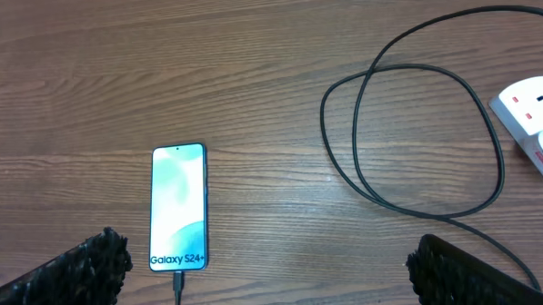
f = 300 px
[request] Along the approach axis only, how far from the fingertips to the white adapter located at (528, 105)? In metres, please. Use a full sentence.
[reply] Along the tool axis, the white adapter located at (528, 105) sits beyond the tool tip by 0.241 metres.
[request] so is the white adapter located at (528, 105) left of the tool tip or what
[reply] no
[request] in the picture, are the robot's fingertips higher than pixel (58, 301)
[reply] Yes.
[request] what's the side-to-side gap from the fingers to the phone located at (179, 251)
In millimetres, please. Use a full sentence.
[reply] The side-to-side move that centers the gripper on the phone located at (179, 251) is 118 millimetres to the left.
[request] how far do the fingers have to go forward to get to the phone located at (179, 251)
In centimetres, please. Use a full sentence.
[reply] The approach-axis offset between the TCP and the phone located at (179, 251) is 19.9 centimetres.
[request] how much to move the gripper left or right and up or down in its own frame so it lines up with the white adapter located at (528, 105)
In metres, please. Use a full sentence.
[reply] It's 0.280 metres to the right and 0.028 metres down in the gripper's frame.
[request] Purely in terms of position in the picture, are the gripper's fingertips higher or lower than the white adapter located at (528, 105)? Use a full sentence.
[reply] In the picture, the gripper's fingertips appear lower than the white adapter located at (528, 105).
